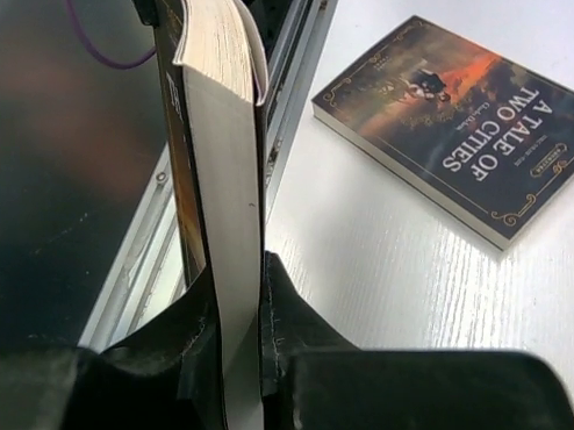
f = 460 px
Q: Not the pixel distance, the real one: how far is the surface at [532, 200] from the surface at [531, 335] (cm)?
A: 9.6 cm.
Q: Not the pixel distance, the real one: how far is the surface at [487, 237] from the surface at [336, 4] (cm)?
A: 31.8 cm.
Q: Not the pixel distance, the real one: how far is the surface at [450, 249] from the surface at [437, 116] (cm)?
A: 11.4 cm.
